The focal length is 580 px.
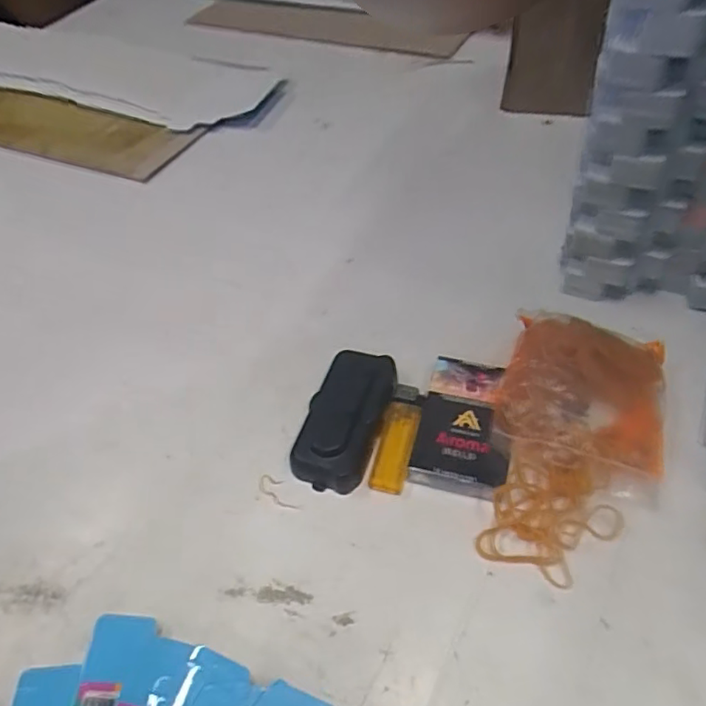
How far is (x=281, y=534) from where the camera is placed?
36.5 cm

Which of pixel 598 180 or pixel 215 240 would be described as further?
pixel 215 240

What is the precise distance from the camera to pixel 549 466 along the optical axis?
35.4 centimetres

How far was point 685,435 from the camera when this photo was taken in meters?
0.38

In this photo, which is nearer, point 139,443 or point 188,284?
point 139,443

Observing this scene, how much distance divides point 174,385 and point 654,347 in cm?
35.2

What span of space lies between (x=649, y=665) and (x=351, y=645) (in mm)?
157

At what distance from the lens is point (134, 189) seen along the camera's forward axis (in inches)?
25.17

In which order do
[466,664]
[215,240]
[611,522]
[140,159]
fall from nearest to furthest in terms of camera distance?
[466,664]
[611,522]
[215,240]
[140,159]

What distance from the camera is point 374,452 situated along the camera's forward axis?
38.5 centimetres

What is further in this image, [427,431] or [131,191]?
[131,191]

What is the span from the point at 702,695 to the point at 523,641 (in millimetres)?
89

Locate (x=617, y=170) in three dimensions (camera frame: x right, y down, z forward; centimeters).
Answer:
(17.9, -12.3, 39.3)

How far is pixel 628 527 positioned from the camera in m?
0.35

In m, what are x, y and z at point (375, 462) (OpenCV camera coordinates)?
(0.015, 0.072, 0.381)

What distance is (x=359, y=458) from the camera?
1.244 feet

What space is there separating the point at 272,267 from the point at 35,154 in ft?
1.18

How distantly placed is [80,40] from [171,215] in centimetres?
42.7

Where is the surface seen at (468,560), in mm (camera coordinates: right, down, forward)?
(69, 123, 345)

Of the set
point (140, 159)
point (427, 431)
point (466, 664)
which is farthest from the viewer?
point (140, 159)

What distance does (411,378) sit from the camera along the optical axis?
421 mm

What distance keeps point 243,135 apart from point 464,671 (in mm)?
602

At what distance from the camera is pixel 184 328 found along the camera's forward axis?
1.607ft
